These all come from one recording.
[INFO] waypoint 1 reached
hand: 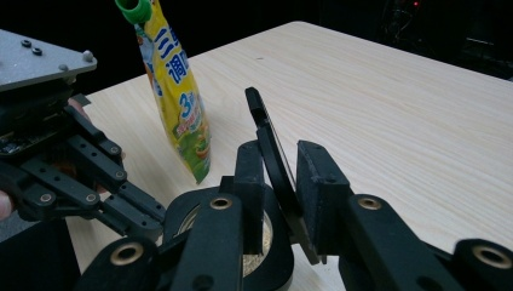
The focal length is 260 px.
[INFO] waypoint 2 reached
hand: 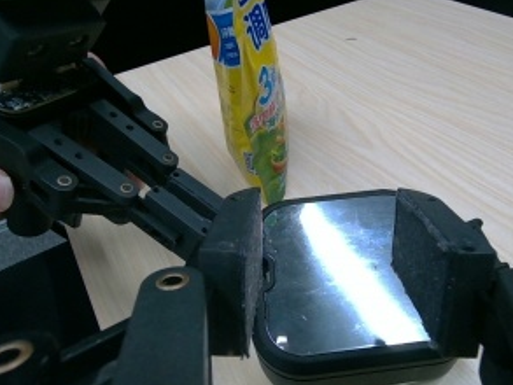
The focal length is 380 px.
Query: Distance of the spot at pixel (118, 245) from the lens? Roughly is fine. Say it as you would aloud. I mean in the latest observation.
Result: Eleven inches
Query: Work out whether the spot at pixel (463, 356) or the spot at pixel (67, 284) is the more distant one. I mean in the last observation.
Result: The spot at pixel (67, 284)
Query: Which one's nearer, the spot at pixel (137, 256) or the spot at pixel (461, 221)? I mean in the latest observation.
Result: The spot at pixel (461, 221)
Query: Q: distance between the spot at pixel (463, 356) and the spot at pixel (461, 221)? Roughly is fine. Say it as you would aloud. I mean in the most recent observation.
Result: One inch
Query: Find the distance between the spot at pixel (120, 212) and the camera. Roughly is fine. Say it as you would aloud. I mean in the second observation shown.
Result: Seven inches
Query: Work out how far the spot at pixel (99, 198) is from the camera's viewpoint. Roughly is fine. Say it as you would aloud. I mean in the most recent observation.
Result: Seven inches
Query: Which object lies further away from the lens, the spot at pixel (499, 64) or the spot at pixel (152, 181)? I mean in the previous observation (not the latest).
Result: The spot at pixel (499, 64)
